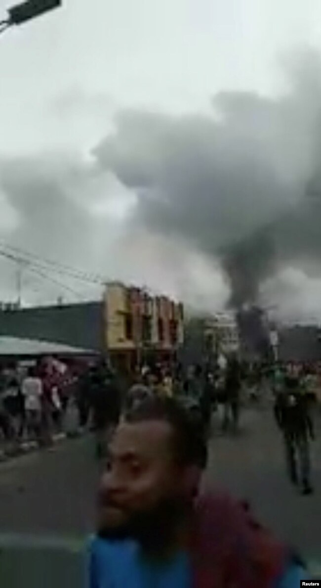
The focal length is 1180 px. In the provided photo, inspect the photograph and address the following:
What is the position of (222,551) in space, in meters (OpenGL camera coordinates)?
(0.09, -0.39, -1.77)

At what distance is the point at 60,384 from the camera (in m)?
27.8

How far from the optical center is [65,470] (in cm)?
1642

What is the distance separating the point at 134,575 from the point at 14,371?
23767mm

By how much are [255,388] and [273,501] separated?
25563 mm

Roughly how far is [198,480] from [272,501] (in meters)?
9.68

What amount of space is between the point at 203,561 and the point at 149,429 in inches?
9.1

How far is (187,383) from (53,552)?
2080cm

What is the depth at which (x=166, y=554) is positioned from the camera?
183 cm

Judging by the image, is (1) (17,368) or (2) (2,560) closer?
(2) (2,560)

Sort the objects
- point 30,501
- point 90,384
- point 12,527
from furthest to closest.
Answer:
1. point 90,384
2. point 30,501
3. point 12,527

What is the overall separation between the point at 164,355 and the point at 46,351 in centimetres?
3751

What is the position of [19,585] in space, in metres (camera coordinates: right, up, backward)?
(-0.58, -1.19, -4.82)

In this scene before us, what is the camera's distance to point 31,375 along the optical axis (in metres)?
26.7

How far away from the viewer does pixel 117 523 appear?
1.85 metres

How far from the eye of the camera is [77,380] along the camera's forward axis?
2886 centimetres

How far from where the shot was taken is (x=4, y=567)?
489 cm

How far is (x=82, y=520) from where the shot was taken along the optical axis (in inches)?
398

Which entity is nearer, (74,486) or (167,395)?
(167,395)

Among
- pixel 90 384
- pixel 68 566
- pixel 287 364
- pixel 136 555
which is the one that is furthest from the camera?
pixel 90 384

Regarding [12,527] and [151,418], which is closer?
[151,418]

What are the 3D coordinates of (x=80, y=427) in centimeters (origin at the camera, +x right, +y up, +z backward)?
(-172, -285, -2531)

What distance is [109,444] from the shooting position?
2.04m
